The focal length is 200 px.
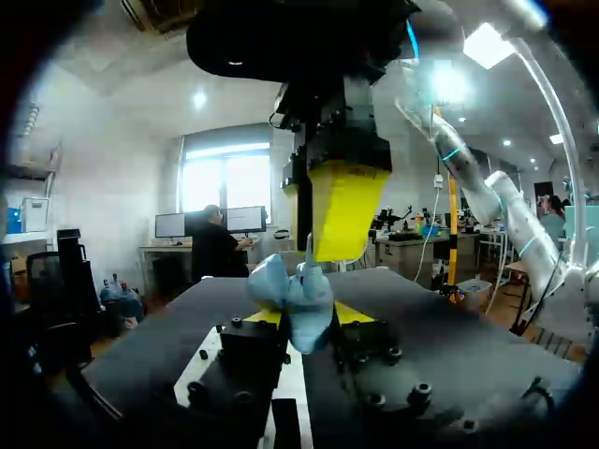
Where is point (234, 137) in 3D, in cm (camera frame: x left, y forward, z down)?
(115.1, 269.0, -141.8)

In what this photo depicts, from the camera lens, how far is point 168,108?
5.795 ft

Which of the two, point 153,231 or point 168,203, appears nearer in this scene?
point 153,231

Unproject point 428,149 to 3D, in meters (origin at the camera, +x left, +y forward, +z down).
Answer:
(-2.081, 2.762, -1.384)

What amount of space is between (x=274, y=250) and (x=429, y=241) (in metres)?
1.82

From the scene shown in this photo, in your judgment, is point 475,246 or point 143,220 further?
point 143,220

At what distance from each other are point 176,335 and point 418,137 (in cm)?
373.0

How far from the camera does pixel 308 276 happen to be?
0.10m

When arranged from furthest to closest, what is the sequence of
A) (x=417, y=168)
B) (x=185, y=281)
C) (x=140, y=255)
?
(x=417, y=168)
(x=185, y=281)
(x=140, y=255)

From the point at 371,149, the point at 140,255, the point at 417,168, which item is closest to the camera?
the point at 371,149

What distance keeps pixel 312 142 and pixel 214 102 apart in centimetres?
276.5

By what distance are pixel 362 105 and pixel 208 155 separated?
3.33m

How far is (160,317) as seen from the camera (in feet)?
1.01

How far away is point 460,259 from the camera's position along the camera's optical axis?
151.8 cm

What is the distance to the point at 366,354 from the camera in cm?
6.2

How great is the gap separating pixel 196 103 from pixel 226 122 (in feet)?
2.16

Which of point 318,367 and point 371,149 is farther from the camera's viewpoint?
point 318,367

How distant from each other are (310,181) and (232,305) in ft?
1.39

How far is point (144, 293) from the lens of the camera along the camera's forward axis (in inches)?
75.05

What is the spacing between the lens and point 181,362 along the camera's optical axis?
18.9 cm

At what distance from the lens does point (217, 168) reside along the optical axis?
2.79m

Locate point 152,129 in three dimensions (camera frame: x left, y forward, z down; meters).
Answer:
(2.421, 2.035, -1.540)

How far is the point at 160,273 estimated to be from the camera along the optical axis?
2.27 meters
